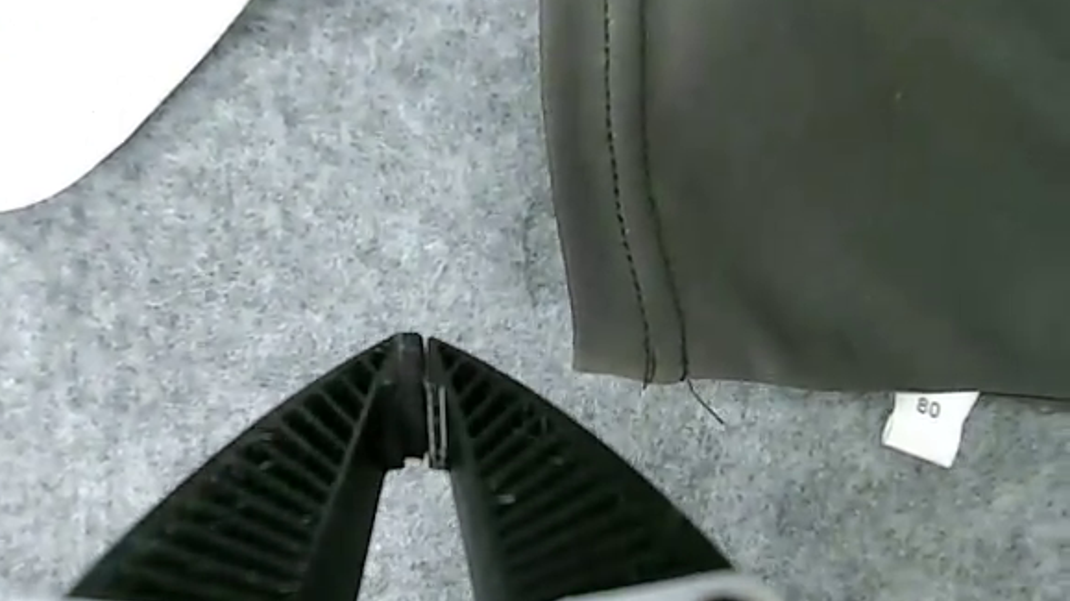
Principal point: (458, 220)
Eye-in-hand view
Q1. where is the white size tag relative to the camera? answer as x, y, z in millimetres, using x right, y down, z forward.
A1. (93, 41, 169)

